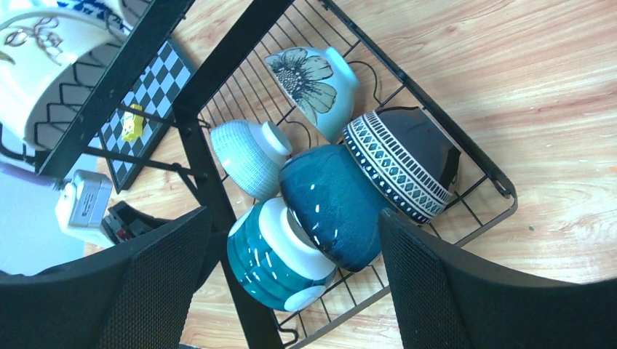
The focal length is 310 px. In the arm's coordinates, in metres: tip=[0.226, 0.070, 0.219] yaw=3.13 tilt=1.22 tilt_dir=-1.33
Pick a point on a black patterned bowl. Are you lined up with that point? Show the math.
Black patterned bowl: pixel (405, 155)
Spot straight below the gripper: (364, 228)
Offset right in the image ≈ 0.034 m
Offset up in the image ≈ 0.043 m
Image right, in the arm's axes = (cos(yaw), sin(yaw)) = (cos(3.13), sin(3.13)) = (-1.000, 0.012)
Image up, in the arm's axes = (-sin(yaw), cos(yaw)) = (-0.012, -1.000)
Move = offset right × image right + offset up × image up = 0.034 × (-1.000, 0.012) + 0.043 × (-0.012, -1.000) = (-0.035, -0.043) m
Target = tip + move = (0.226, 0.070) + (-0.035, -0.043) = (0.191, 0.027) m
Length of the move = √((-0.035)² + (-0.043)²) = 0.055 m
Lined up (within 0.02 m)? 0.055 ≥ 0.02, so no
